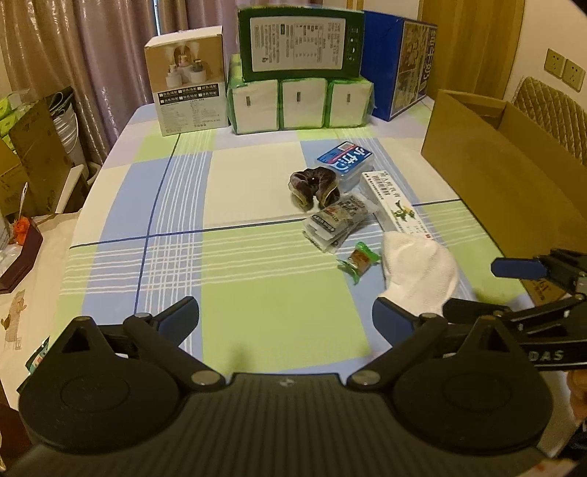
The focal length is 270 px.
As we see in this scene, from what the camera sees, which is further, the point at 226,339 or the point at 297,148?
the point at 297,148

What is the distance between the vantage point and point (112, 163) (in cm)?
41.9

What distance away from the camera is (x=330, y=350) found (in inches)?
8.90

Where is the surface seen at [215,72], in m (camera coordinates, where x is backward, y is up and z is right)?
(-0.399, 0.274, -0.120)

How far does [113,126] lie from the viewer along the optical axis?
1.261 m

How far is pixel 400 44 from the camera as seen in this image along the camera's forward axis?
15.23 inches

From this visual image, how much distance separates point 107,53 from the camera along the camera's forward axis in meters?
0.953

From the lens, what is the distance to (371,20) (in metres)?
0.384

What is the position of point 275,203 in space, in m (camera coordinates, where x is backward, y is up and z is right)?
(-0.351, 0.039, -0.013)

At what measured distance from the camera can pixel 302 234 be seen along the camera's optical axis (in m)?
0.319

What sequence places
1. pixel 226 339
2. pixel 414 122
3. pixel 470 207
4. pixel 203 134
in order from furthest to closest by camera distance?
1. pixel 414 122
2. pixel 203 134
3. pixel 470 207
4. pixel 226 339

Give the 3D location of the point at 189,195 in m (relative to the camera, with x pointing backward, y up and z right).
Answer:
(-0.360, 0.052, -0.133)

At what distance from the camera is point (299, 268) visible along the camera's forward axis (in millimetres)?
287

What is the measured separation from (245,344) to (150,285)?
0.409 ft

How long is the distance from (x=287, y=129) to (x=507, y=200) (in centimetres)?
38.2

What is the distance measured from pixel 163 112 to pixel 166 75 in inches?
2.88

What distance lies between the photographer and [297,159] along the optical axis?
1.370 feet

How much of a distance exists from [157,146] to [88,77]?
1.181m

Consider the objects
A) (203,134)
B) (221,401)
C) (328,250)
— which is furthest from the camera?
(203,134)

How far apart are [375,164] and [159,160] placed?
35.7 cm

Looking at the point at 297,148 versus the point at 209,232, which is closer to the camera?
the point at 209,232

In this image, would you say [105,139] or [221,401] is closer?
[221,401]

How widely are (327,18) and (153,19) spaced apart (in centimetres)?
113.8
